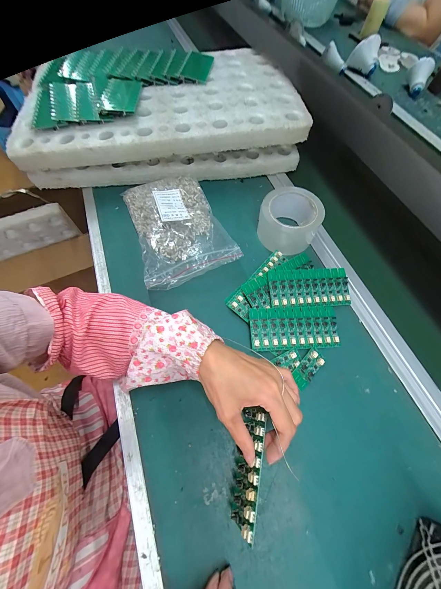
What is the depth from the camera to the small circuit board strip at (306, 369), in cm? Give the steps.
Edge pixels: (319, 354), (296, 383)
Physical span across the line of sight ≈ 5.5 cm
Span in pixels = √((319 - 296)² + (383 - 354)²) = 37 px
Focal length ≈ 230 px
Distance from the camera = focal length × physical span / span in pixels = 230 × 5.5 / 37 = 34.2 cm
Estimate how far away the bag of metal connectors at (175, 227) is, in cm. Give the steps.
Edge pixels: (162, 179), (188, 281)
Physical span across the line of sight ≈ 19.2 cm
Span in pixels = √((188 - 162)² + (281 - 179)²) = 105 px
Distance from the camera = focal length × physical span / span in pixels = 230 × 19.2 / 105 = 42.1 cm
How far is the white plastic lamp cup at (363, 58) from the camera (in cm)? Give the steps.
Edge pixels: (378, 33), (355, 71)
Physical span across the line of sight ≈ 14.2 cm
Span in pixels = √((378 - 355)² + (71 - 33)²) = 44 px
Distance from the camera = focal length × physical span / span in pixels = 230 × 14.2 / 44 = 74.2 cm
